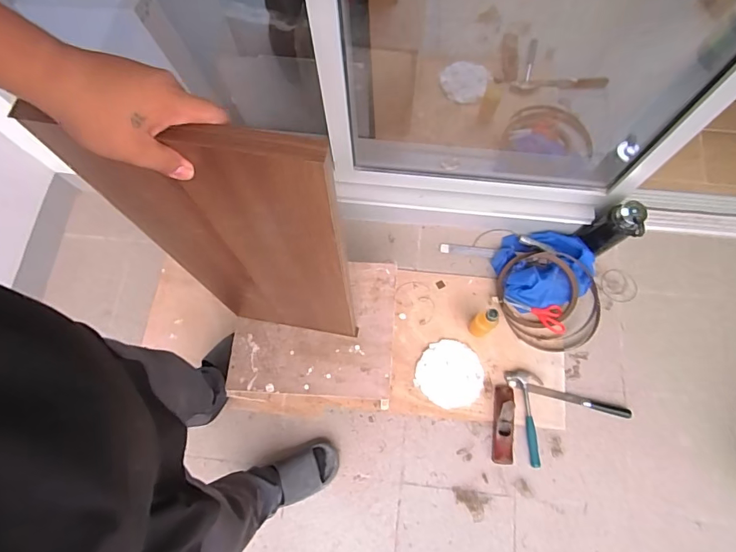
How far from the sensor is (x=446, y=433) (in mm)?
1159

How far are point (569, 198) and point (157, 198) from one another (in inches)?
40.60

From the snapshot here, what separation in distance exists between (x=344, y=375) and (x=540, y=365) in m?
0.598

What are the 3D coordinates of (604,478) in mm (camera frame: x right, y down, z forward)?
(614, 524, 1136)

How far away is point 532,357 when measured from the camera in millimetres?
1210

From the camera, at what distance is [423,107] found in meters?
1.423

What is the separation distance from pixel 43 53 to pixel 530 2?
1.644m

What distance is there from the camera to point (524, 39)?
1.487 m

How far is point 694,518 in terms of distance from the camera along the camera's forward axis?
1.091m

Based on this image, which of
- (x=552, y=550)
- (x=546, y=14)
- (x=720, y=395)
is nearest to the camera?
(x=552, y=550)

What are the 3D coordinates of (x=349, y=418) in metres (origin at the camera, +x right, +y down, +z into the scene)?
(-0.049, 0.384, 1.178)

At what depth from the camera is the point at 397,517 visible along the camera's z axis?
1.093 meters

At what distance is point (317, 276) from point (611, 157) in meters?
0.915

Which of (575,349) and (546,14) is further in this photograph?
(546,14)

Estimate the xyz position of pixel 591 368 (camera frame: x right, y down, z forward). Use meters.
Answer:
(0.613, 0.254, 1.202)

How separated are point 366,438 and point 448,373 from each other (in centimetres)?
28.2

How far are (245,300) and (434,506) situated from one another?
2.340 ft

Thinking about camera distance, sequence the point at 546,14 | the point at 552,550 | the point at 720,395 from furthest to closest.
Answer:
1. the point at 546,14
2. the point at 720,395
3. the point at 552,550

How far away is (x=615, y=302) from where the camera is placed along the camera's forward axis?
49.19 inches

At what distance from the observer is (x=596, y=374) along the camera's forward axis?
119.7 centimetres

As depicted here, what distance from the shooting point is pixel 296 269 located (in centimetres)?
60.8

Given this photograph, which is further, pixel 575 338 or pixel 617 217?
pixel 575 338

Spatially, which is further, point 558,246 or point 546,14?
point 546,14
